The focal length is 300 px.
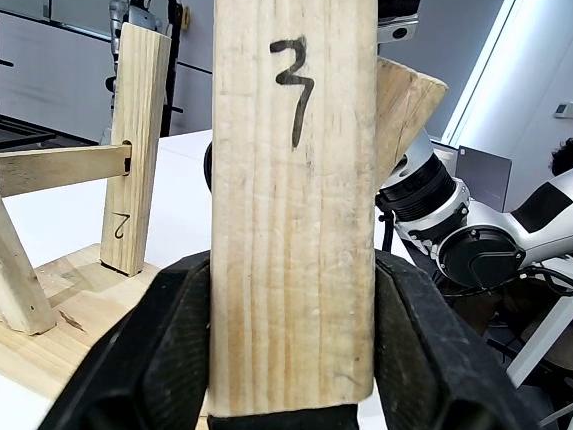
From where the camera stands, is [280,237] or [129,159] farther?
[129,159]

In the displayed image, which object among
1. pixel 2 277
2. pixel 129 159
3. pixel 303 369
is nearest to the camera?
pixel 303 369

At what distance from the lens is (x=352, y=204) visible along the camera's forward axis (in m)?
0.078

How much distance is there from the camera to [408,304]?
0.063 metres

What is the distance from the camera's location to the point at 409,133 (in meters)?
0.140

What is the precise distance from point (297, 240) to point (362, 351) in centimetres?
3.3

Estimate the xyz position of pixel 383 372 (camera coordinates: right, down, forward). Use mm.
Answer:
(24, 39, 72)

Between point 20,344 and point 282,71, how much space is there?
0.278m

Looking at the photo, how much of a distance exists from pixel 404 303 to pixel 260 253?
36mm

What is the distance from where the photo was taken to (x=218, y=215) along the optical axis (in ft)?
0.259

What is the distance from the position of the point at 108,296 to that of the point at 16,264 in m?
0.090

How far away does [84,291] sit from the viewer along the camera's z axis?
0.283 m

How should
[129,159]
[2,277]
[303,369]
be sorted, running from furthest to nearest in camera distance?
[129,159] → [2,277] → [303,369]

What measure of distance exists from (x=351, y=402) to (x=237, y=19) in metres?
0.102

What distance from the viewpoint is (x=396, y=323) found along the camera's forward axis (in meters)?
0.066

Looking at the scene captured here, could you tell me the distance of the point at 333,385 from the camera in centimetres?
7.5

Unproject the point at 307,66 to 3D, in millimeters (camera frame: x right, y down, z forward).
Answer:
(6, -38, 80)

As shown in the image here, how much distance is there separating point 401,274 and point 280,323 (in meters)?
0.033

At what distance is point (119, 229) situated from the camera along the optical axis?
0.957ft

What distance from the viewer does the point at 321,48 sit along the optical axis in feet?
0.264

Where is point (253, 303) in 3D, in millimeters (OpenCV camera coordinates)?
(-8, 23, 77)

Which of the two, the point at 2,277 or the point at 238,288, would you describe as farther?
the point at 2,277
